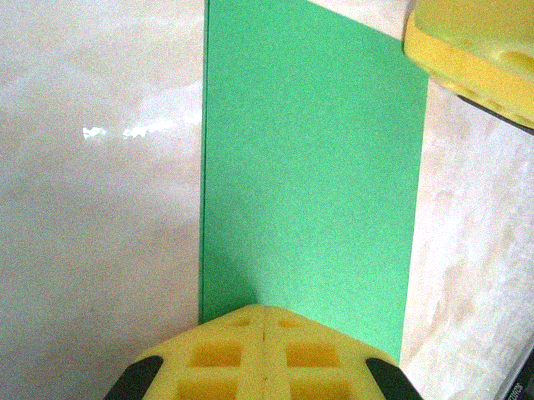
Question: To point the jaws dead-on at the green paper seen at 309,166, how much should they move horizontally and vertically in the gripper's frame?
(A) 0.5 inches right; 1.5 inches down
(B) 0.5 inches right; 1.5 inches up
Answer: B

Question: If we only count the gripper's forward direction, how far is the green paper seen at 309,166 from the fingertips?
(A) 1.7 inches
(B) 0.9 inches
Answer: B

